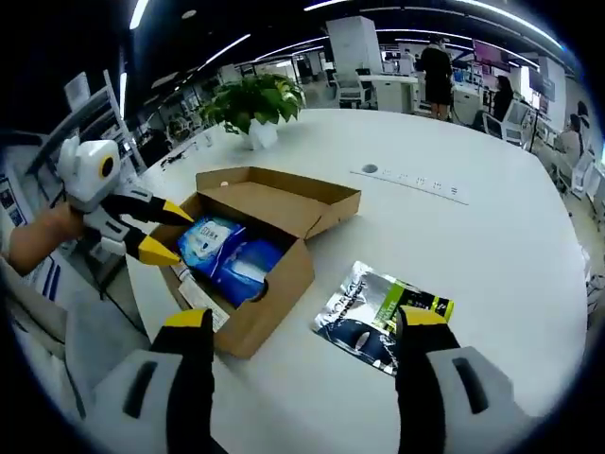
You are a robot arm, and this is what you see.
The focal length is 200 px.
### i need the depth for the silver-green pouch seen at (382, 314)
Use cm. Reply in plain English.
From the viewpoint of this photo, the silver-green pouch seen at (382, 314) is 21.8 cm away.

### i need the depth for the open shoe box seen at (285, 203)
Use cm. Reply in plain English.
From the viewpoint of this photo, the open shoe box seen at (285, 203) is 34.7 cm away.

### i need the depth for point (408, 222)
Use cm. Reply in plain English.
From the viewpoint of this photo, point (408, 222) is 31.4 cm away.

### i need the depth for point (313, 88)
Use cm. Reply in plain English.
From the viewpoint of this photo, point (313, 88) is 474.1 cm away.

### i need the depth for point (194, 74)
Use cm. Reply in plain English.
From the viewpoint of this photo, point (194, 74) is 429.1 cm away.

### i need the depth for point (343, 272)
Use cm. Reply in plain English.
From the viewpoint of this photo, point (343, 272) is 27.9 cm away.

